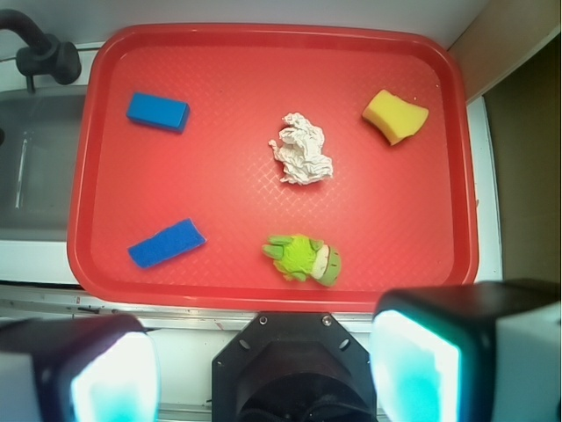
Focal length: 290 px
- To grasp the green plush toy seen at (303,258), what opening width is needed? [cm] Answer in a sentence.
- In reality, the green plush toy seen at (303,258) is 4.1 cm wide.
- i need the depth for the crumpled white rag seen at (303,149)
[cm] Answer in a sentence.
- Measured from the camera, the crumpled white rag seen at (303,149) is 27.7 cm away.
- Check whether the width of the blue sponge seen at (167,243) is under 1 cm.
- No
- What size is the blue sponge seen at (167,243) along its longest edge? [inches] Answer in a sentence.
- The real-world length of the blue sponge seen at (167,243) comes to approximately 2.7 in.
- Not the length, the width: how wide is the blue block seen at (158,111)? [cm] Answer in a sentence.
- The blue block seen at (158,111) is roughly 3.2 cm across.
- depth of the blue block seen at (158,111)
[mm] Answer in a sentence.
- The distance between the lens and the blue block seen at (158,111) is 292 mm.
